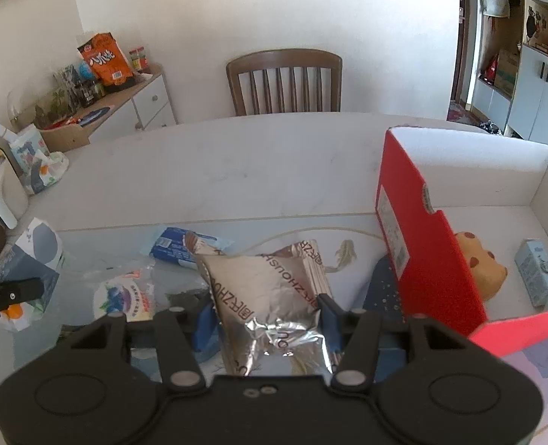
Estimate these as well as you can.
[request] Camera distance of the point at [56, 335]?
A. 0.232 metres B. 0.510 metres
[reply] A. 0.232 metres
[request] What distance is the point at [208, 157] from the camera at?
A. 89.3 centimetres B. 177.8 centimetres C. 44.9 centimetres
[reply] C. 44.9 centimetres
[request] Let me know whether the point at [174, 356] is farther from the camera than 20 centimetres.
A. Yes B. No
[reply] B. No
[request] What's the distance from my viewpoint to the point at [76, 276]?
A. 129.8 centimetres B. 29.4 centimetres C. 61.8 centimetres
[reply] B. 29.4 centimetres
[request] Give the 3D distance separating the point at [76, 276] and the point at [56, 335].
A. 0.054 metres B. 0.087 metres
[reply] B. 0.087 metres
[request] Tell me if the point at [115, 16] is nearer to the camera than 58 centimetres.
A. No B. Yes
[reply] A. No
